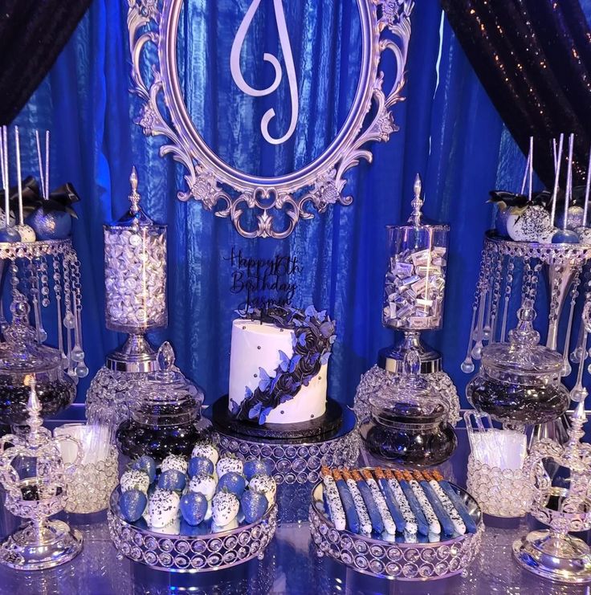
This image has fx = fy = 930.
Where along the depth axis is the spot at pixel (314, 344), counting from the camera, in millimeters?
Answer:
~1837mm.
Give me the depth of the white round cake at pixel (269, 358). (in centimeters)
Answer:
~183.9cm.
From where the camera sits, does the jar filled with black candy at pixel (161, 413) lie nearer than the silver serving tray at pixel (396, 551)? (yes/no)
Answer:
No.
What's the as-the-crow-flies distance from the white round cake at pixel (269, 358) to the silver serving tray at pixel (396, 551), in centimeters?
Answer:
~47.7cm.
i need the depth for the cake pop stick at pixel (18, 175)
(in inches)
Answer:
~71.8in.
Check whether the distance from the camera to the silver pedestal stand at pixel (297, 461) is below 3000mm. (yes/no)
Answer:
Yes.
